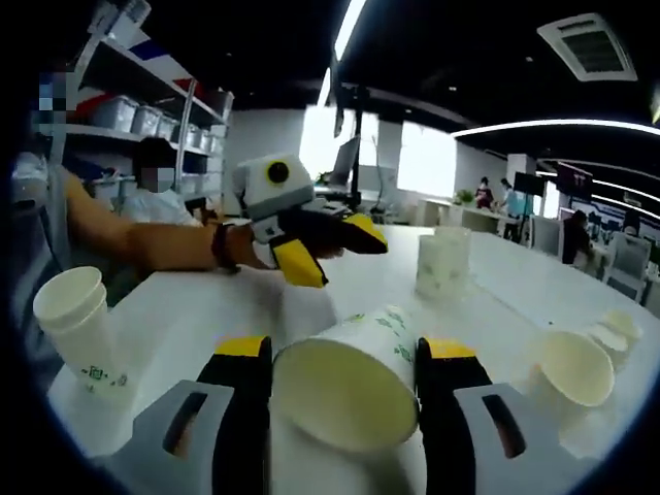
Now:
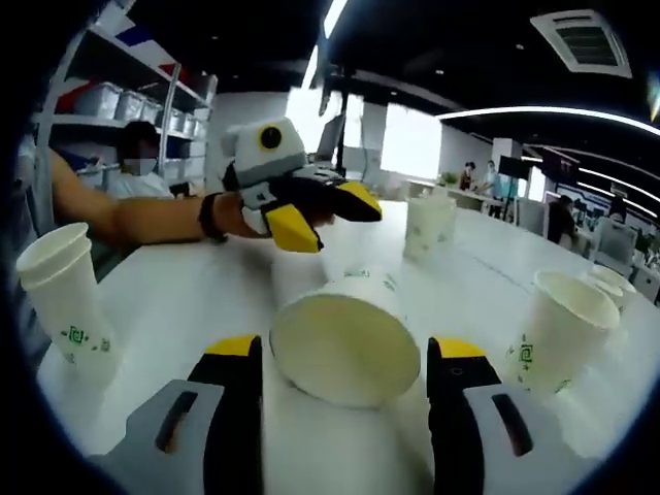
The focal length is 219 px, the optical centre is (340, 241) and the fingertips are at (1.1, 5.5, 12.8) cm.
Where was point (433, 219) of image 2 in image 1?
[445, 255]
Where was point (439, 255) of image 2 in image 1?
[452, 292]
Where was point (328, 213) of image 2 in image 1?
[336, 247]
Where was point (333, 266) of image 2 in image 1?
[338, 302]
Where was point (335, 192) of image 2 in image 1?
[342, 225]
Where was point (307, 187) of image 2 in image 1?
[315, 221]
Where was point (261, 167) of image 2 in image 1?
[270, 201]
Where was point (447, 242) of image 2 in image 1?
[459, 278]
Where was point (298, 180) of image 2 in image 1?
[306, 214]
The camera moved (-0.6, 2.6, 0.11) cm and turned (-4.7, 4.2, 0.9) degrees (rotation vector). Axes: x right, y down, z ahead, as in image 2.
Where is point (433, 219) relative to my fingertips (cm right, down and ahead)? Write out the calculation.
Match in image 1: (445, 255)
Lens distortion: too large to triangulate
Depth by eye: about 29.4 cm
Right of the camera: about 13.4 cm
Down from the camera: about -3.2 cm
Offset = (right, down, depth) - fingertips = (13.4, -3.2, 29.4) - (1.1, 5.5, 12.8) = (12.3, -8.7, 16.6) cm
Between the fingers? no
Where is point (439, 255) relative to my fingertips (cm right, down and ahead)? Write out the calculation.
Match in image 1: (452, 292)
Lens distortion: too large to triangulate
Depth by eye: about 32.0 cm
Right of the camera: about 15.6 cm
Down from the camera: about 2.2 cm
Offset = (right, down, depth) - fingertips = (15.6, 2.2, 32.0) - (1.1, 5.5, 12.8) = (14.5, -3.3, 19.2) cm
Between the fingers? no
